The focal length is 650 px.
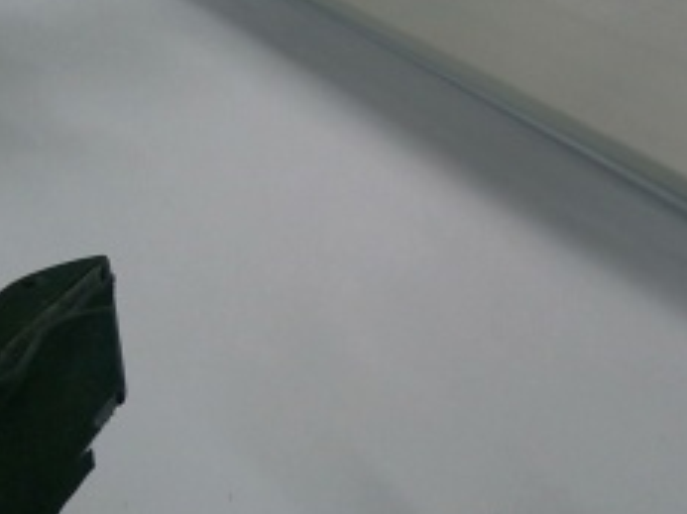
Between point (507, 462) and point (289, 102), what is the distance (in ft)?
0.620

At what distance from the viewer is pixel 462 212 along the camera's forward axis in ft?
0.815

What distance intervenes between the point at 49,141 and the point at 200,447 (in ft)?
0.563

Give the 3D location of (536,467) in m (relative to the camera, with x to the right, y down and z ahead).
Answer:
(0.055, 0.060, 0.183)

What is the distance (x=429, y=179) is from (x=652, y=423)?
123 millimetres

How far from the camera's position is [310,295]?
229mm

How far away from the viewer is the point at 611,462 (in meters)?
0.182

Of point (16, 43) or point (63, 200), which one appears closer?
point (63, 200)

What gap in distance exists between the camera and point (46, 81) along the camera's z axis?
0.325 m

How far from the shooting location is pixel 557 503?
17.6 centimetres

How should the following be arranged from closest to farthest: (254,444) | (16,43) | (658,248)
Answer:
(254,444) < (658,248) < (16,43)

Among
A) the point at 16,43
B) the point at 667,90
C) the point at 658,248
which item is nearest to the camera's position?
the point at 658,248

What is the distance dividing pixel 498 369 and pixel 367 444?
4.8 centimetres

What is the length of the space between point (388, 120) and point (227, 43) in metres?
0.107

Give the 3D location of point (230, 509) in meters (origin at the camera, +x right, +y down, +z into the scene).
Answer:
(-0.031, 0.070, 0.184)

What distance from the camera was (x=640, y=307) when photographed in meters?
0.213

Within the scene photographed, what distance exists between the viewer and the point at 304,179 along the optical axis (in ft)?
0.875

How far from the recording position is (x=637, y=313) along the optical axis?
212 millimetres

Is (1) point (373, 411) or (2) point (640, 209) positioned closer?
(1) point (373, 411)

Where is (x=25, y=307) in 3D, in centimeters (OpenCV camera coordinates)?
(-3.6, 0.6, 7.6)

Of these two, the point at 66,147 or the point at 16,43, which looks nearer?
the point at 66,147

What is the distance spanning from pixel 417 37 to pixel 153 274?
0.162m

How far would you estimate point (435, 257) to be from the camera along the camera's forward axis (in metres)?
0.235
